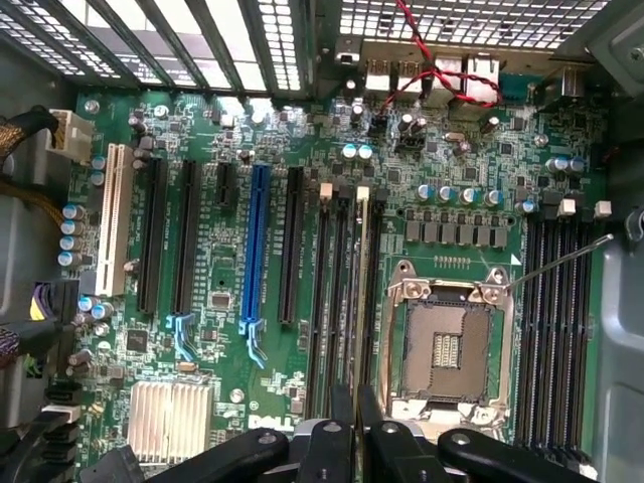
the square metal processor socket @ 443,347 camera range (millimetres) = 234
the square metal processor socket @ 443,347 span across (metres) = 0.05
